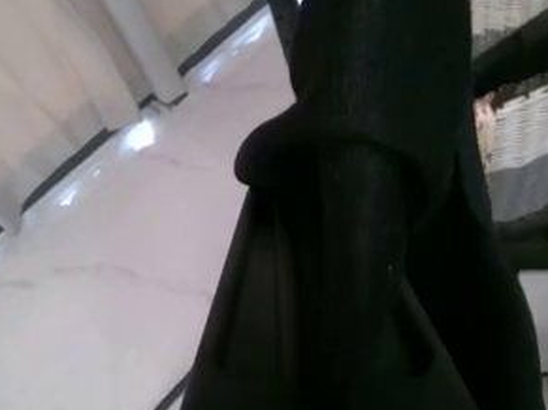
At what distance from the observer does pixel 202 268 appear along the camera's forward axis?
1.364 meters

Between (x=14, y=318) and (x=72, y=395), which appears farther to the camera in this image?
(x=14, y=318)

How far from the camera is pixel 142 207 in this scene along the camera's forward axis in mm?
1509

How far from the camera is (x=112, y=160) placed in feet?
5.342

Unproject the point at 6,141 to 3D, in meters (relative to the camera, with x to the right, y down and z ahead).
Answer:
(-0.671, -0.158, 1.492)

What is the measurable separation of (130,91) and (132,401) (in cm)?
81.5

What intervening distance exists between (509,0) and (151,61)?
88.1 cm

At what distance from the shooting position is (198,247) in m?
1.400

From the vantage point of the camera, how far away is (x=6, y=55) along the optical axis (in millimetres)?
1387

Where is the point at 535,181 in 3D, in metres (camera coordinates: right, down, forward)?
(0.419, -0.038, 0.988)

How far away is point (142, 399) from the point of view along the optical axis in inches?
47.95

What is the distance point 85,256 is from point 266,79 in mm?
670

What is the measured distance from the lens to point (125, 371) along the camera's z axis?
126.2 cm

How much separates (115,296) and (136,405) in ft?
0.886

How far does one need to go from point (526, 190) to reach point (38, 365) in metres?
1.054

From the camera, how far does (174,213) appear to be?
4.836 feet

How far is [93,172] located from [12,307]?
41.0 cm

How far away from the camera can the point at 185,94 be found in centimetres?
169.8

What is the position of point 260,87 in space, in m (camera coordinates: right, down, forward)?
(-0.036, -0.319, 1.651)
